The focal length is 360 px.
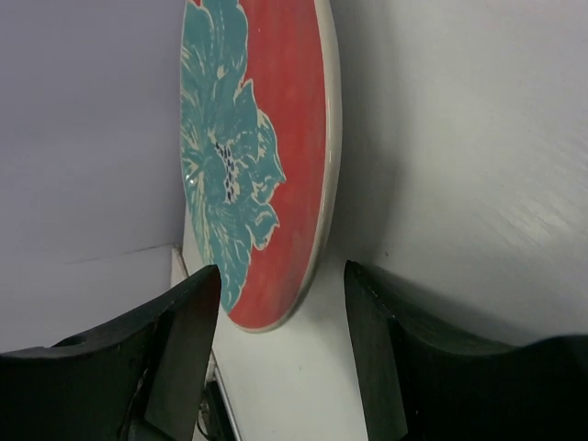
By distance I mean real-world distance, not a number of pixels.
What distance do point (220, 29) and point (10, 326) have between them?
0.498 meters

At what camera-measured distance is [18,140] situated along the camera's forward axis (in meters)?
0.336

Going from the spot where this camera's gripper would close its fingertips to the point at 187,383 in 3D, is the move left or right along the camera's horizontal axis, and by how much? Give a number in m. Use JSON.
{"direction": "left", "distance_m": 0.026}

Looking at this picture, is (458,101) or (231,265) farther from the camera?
(231,265)

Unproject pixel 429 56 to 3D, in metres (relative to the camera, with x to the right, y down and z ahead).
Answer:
(0.038, -0.047, 0.102)

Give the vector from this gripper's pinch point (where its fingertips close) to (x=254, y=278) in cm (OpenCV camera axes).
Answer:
(-1.7, 1.0, 4.2)

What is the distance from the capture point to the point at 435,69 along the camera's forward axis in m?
0.101

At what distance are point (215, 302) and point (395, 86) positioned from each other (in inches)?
3.88

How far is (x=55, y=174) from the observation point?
1.213ft

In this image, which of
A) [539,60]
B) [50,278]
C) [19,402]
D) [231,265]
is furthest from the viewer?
[50,278]

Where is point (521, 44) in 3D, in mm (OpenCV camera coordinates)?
(51, -40, 80)

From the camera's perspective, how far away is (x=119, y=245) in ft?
1.514

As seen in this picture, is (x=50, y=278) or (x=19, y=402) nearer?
(x=19, y=402)

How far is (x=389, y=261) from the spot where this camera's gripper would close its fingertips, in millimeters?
45

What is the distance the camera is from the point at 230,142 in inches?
8.44

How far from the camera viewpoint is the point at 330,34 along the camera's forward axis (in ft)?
0.341

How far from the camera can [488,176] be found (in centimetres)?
9.0

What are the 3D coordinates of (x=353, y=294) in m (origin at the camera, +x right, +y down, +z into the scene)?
(0.020, 0.025, 0.128)

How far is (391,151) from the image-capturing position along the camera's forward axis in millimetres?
119

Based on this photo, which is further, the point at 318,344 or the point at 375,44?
the point at 318,344

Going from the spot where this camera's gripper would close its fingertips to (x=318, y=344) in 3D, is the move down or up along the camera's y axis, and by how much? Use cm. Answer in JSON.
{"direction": "down", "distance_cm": 3.9}

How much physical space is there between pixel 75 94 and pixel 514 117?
1.196 ft

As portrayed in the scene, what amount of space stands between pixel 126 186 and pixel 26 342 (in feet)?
0.975

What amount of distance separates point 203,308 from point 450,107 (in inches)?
3.79

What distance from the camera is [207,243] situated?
0.253 m

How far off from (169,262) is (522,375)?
517 mm

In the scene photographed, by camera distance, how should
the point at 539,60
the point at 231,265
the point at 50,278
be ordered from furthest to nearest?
1. the point at 50,278
2. the point at 231,265
3. the point at 539,60
